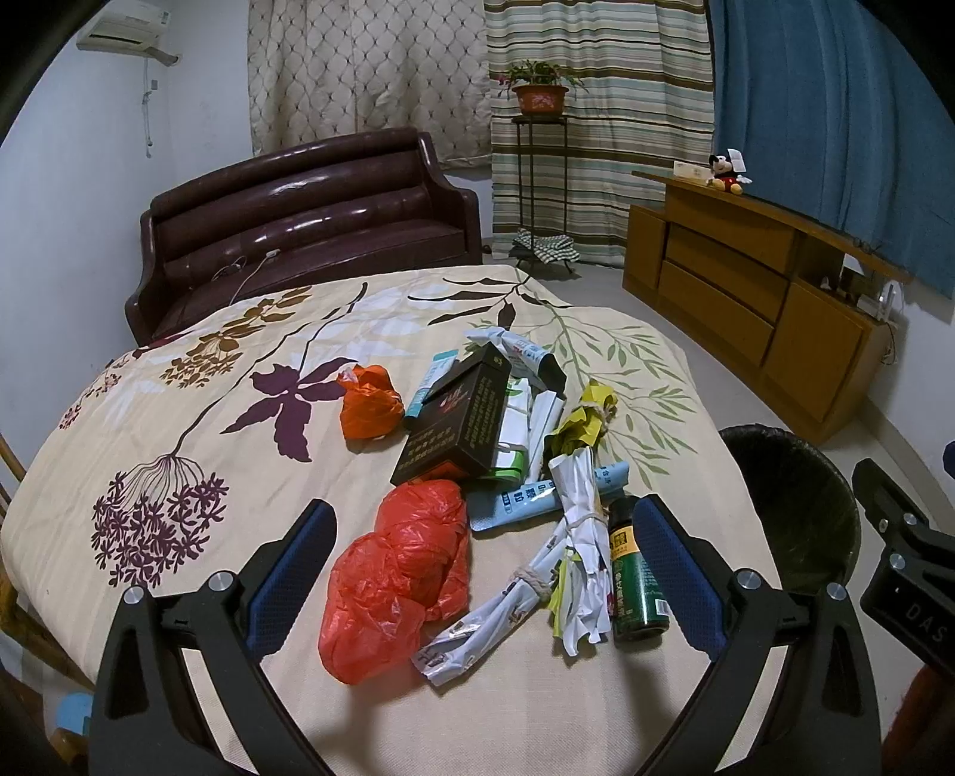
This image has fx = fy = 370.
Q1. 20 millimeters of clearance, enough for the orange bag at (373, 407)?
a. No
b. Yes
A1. a.

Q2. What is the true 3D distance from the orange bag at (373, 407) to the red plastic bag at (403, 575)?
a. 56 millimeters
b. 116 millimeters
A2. b.

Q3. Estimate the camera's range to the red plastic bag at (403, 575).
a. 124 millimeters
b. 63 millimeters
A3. a.

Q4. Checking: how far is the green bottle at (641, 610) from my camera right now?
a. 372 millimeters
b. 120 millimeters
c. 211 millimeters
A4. b.

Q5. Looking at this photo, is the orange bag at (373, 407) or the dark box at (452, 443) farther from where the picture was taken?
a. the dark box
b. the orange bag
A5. b.

